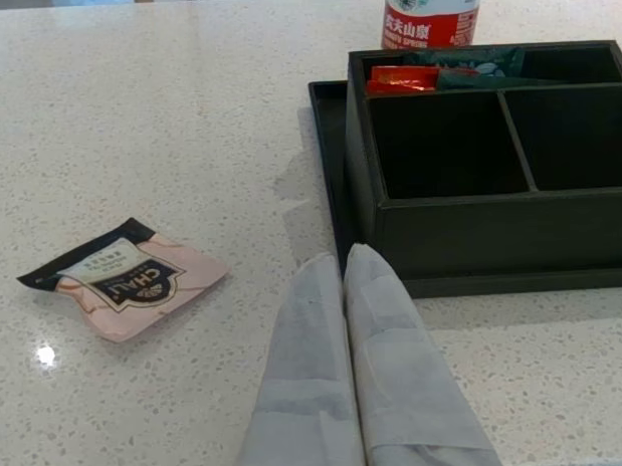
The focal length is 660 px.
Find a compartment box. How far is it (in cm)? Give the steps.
Position in the image: (519, 179)
Edges: (514, 88), (521, 270)
Span in the image = √((521 - 514)² + (270 - 88)²) = 182 px
Physical span ≈ 9.9 cm
Distance from the camera = focal length × physical span / span in the image = 660 × 9.9 / 182 = 35.9 cm
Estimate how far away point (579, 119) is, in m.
0.365
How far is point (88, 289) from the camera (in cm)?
37.0
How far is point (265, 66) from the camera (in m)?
0.574
